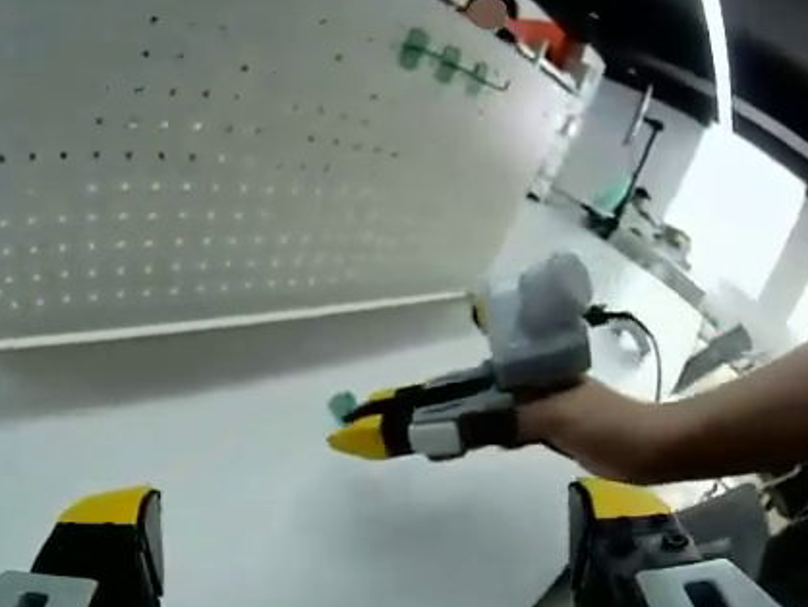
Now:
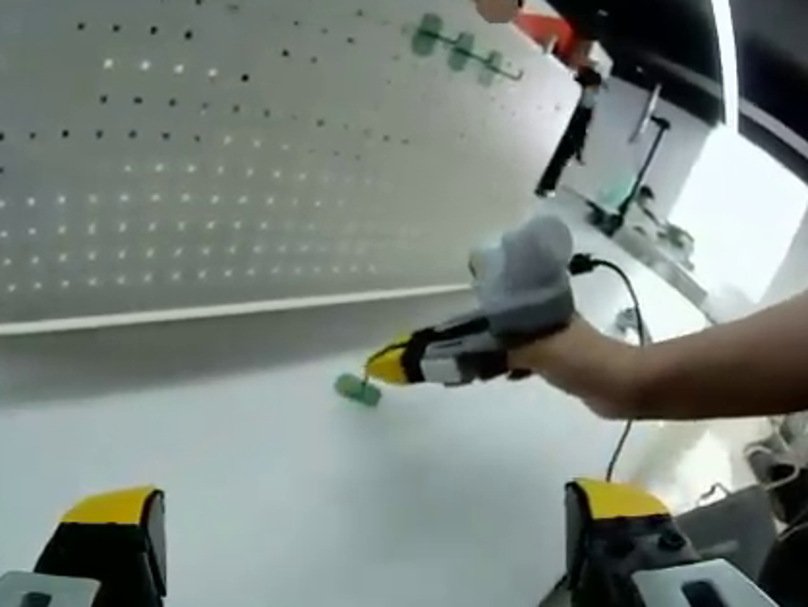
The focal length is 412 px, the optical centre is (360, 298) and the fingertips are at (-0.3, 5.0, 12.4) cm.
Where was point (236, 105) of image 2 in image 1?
[229, 124]
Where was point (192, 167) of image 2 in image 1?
[187, 185]
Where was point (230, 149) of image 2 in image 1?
[225, 167]
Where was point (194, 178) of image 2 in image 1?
[189, 196]
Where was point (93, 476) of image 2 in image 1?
[93, 482]
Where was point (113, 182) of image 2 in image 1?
[110, 201]
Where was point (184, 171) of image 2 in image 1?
[180, 188]
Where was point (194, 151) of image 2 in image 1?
[189, 170]
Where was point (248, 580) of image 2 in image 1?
[246, 591]
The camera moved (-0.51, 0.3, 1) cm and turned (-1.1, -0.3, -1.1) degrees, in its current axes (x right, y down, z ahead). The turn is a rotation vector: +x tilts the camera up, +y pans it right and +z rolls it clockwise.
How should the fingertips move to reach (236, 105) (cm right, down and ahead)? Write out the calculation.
Match in image 1: (229, 124)
Lens distortion: too large to triangulate
Depth: about 28.1 cm
Right of the camera: about -9.5 cm
Down from the camera: about -14.8 cm
Offset = (right, down, depth) - fingertips = (-9.5, -14.8, 28.1) - (-0.3, 5.0, 12.4) = (-9.2, -19.8, 15.7) cm
If I closed now, would that point be between the fingertips? no
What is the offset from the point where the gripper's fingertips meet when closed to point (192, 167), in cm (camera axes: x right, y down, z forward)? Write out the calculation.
Match in image 1: (187, 185)
Lens distortion: too large to triangulate
Depth: about 29.4 cm
Right of the camera: about -13.3 cm
Down from the camera: about -10.3 cm
Offset = (right, down, depth) - fingertips = (-13.3, -10.3, 29.4) - (-0.3, 5.0, 12.4) = (-13.0, -15.3, 17.0) cm
If I closed now, would that point be between the fingertips? no
